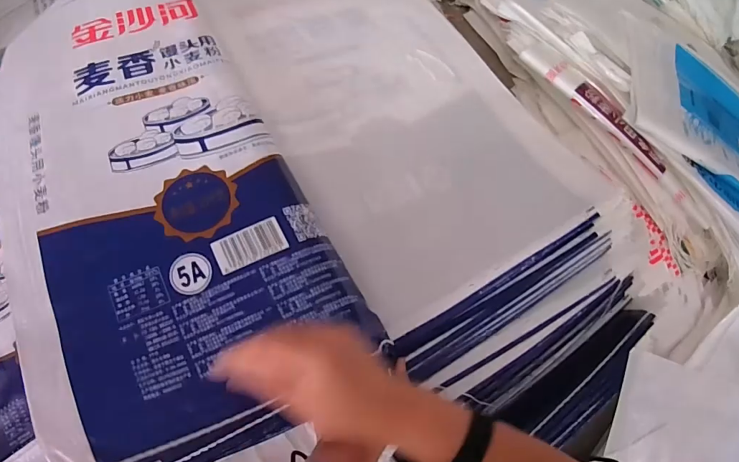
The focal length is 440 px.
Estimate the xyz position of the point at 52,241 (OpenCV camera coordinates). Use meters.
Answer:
(-0.359, 0.005, 0.409)

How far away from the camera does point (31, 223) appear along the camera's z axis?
40.4cm

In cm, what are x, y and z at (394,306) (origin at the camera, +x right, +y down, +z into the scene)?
(2.9, 8.8, 51.1)

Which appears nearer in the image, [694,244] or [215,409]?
[215,409]

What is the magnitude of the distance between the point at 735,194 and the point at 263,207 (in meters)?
0.937

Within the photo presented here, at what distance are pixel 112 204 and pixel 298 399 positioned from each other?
1.070 ft

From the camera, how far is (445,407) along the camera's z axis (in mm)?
313

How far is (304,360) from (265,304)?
151 mm

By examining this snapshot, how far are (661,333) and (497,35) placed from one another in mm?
753

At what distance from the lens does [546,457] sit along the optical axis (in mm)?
297

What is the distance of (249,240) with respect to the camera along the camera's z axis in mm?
468

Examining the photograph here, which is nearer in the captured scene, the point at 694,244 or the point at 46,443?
the point at 46,443

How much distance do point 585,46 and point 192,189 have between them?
2.616ft

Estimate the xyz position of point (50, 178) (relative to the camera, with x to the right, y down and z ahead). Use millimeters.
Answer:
(-387, -72, 435)

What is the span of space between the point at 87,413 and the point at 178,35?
1.825 ft

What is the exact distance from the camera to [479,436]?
32.6 centimetres

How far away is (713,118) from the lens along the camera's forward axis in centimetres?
78.6

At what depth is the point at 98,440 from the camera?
312 mm

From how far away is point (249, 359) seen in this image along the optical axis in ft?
1.005

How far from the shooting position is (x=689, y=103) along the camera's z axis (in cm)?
77.9
